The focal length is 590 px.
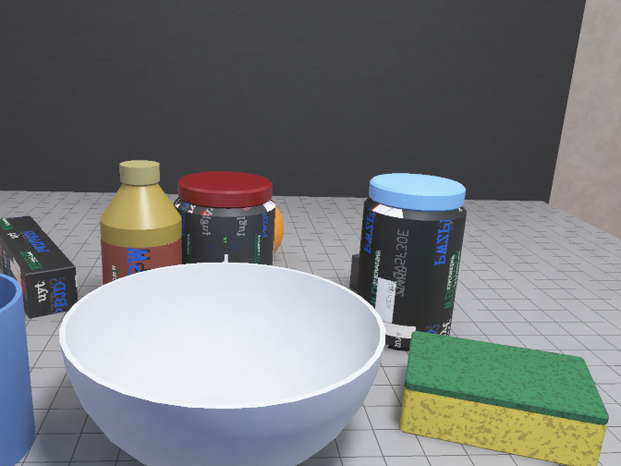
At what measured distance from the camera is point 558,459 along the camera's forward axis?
363 mm

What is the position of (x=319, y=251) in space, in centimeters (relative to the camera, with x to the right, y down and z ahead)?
(1.0, 2.2, 71.5)

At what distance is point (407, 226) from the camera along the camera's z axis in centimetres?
45.2

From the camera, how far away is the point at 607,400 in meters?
0.438

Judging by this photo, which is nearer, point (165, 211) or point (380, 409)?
point (380, 409)

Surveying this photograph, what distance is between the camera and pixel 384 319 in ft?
1.571

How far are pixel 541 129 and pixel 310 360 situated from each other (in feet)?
2.445

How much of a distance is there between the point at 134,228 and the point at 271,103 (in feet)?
1.752

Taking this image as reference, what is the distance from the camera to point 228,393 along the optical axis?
1.321 feet

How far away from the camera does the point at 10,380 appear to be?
31.3 centimetres

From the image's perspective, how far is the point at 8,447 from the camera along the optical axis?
319 mm

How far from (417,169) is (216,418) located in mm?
782

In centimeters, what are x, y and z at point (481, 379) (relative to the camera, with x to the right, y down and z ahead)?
(10.7, 9.2, 38.0)

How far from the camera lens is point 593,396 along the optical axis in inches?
14.58

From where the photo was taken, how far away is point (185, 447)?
0.881 ft

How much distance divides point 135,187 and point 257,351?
0.153 meters

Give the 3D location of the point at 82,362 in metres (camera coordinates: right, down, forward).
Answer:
(-0.133, 0.076, 0.339)

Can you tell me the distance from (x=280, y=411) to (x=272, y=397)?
0.137 metres

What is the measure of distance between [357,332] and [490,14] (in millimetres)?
720
